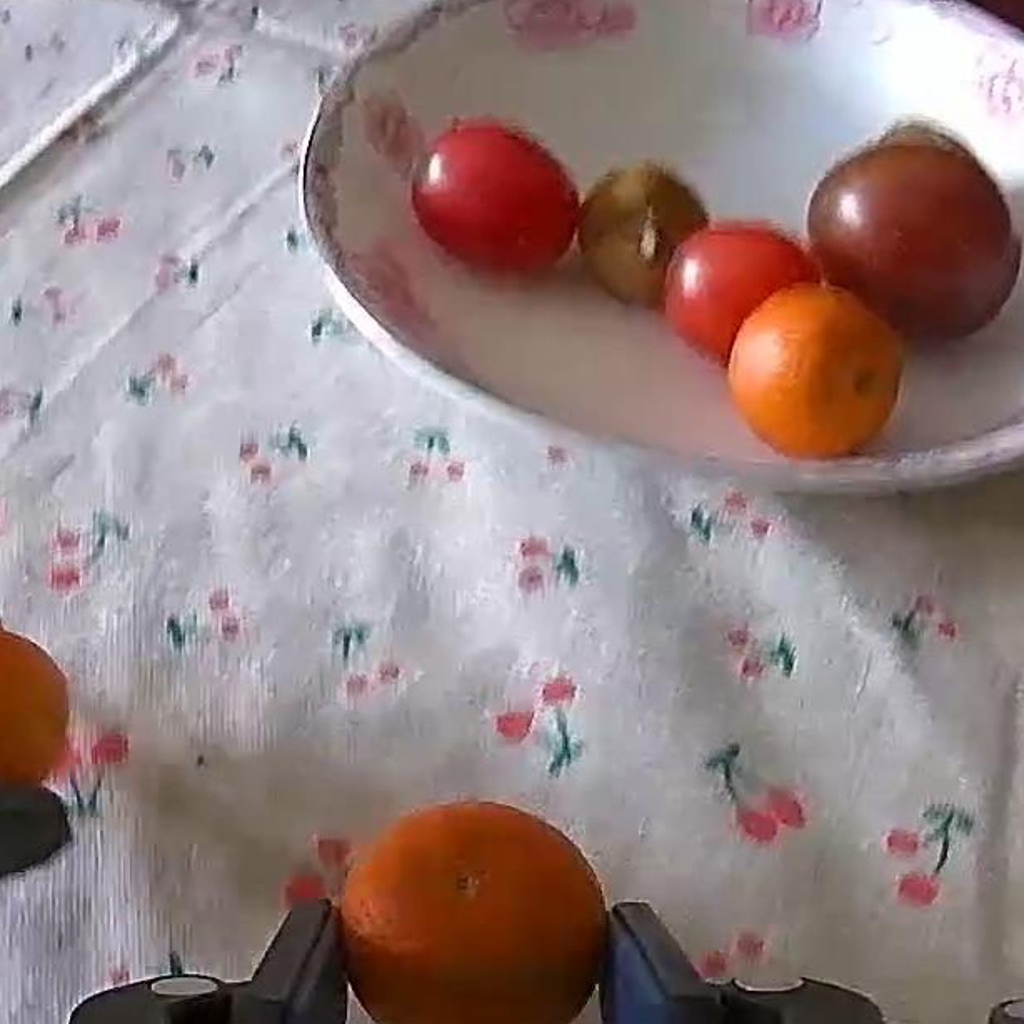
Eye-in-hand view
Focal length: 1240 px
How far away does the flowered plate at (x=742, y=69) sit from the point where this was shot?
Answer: It's about 281 millimetres away.
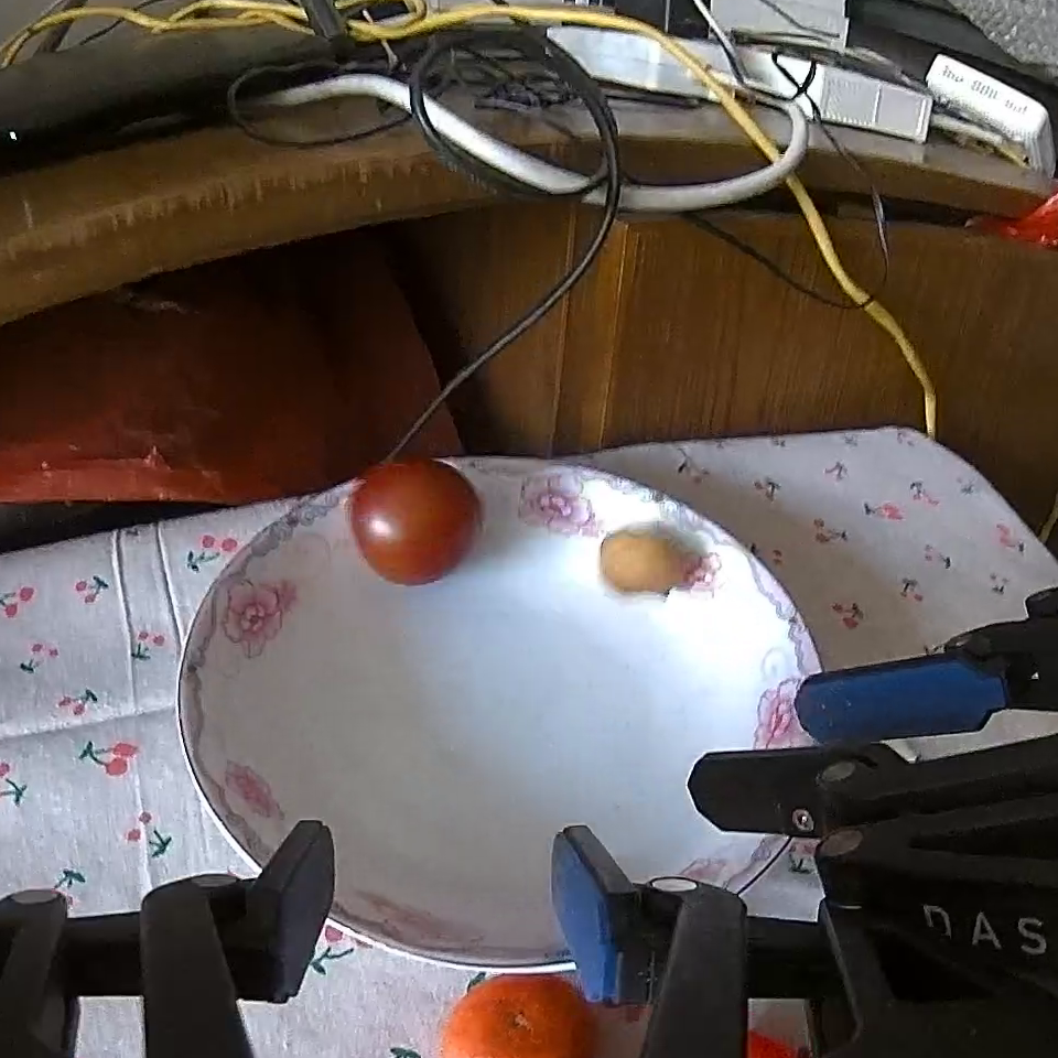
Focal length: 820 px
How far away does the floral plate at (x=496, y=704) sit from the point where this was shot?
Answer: It's about 245 millimetres away.
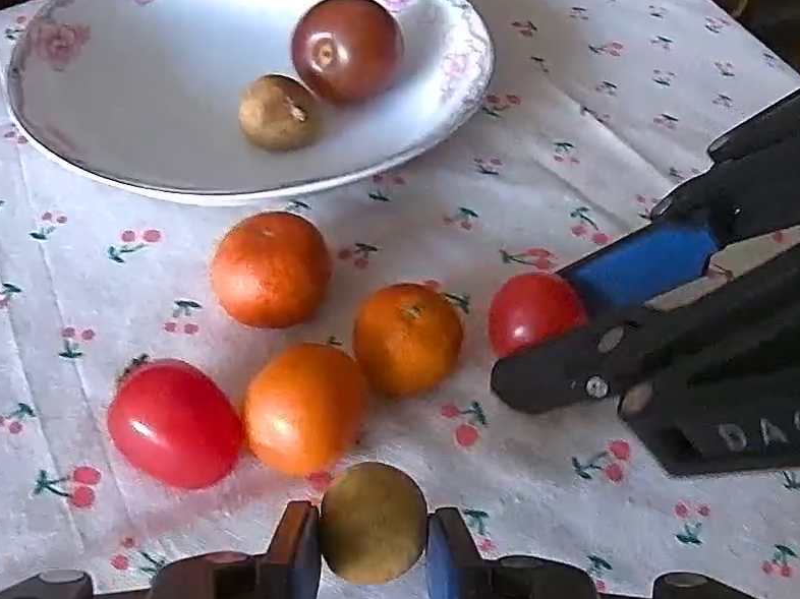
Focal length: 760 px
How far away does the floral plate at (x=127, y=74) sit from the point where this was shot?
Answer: It's about 280 millimetres away.
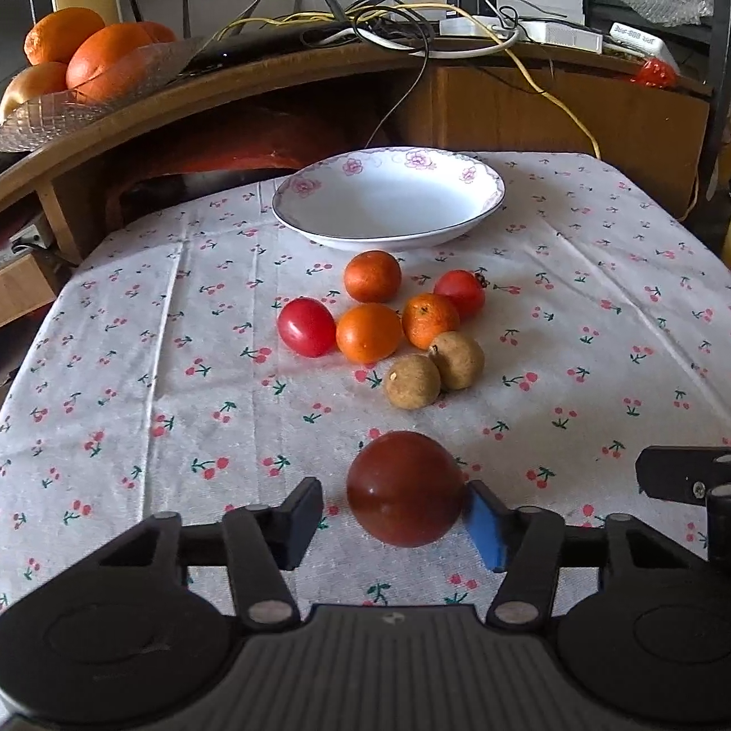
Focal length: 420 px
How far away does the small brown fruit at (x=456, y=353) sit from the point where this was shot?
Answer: It's about 189 millimetres away.
